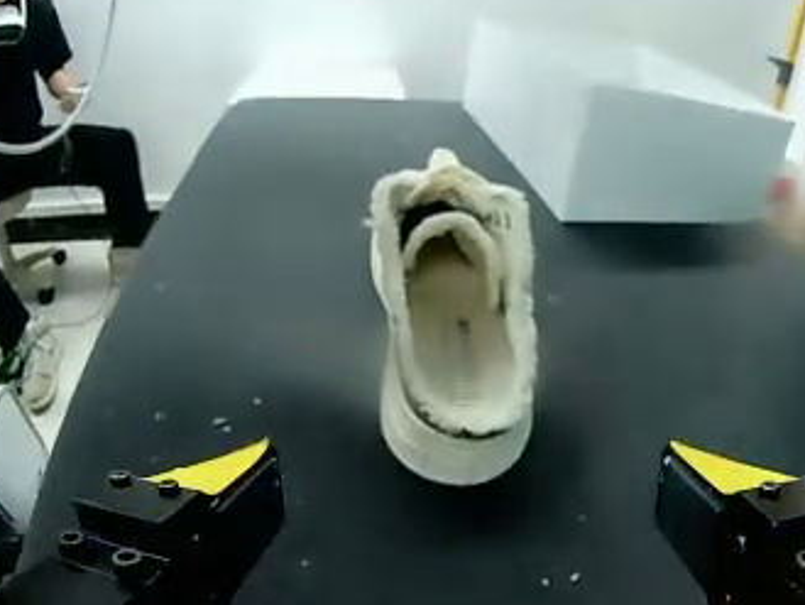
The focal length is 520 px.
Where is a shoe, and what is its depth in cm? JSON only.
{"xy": [453, 302], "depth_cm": 30.2}
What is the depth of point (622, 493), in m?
0.25
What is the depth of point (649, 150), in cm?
47.3
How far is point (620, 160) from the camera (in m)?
0.47
